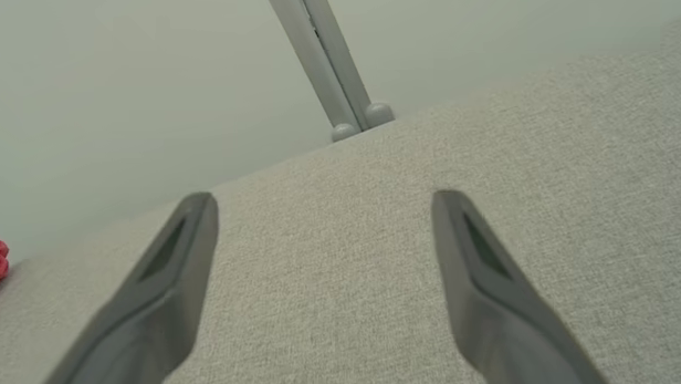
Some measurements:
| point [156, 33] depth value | 709 mm |
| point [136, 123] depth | 781 mm |
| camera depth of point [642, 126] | 319 mm |
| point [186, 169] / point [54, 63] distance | 240 mm |
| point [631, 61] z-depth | 389 mm |
